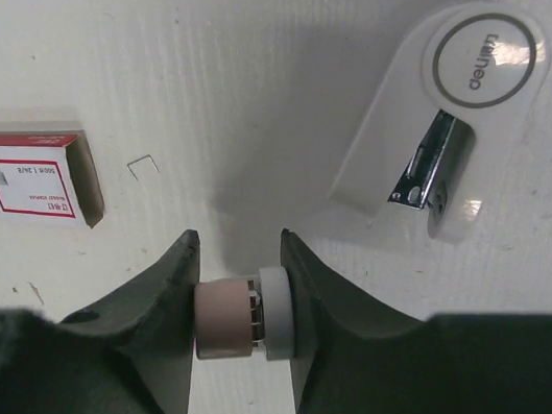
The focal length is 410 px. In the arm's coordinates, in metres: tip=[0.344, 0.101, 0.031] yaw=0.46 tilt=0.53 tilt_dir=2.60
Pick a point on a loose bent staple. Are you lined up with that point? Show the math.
Loose bent staple: at (142, 159)
Going straight down, the gripper lands at: (242, 238)
Offset right in the image ~ -0.047 m
Offset up in the image ~ 0.021 m
Image right, in the arm's axes = (cos(yaw), sin(yaw)) = (cos(0.46), sin(0.46)) = (0.896, 0.444)
Image up, in the arm's axes = (-sin(yaw), cos(yaw)) = (-0.444, 0.896)
Move = offset right * image right + offset up * image up = -0.047 * (0.896, 0.444) + 0.021 * (-0.444, 0.896) = (-0.051, -0.002) m
Target = tip + move = (0.344, 0.101) + (-0.051, -0.002) = (0.293, 0.099) m
Distance to move = sqrt((-0.051)**2 + (-0.002)**2) = 0.051 m
Lined up (within 0.02 m)? 0.051 >= 0.02, so no
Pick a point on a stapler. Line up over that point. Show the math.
Stapler: at (422, 162)
Going straight down, the gripper lands at: (242, 238)
Offset right in the image ~ 0.054 m
Offset up in the image ~ 0.040 m
Image right, in the arm's axes = (cos(yaw), sin(yaw)) = (cos(0.46), sin(0.46)) = (0.896, 0.444)
Image up, in the arm's axes = (-sin(yaw), cos(yaw)) = (-0.444, 0.896)
Move = offset right * image right + offset up * image up = 0.054 * (0.896, 0.444) + 0.040 * (-0.444, 0.896) = (0.031, 0.060) m
Target = tip + move = (0.344, 0.101) + (0.031, 0.060) = (0.375, 0.161) m
Distance to move = sqrt(0.031**2 + 0.060**2) = 0.068 m
Lined up already (within 0.02 m)? 0.068 >= 0.02, so no
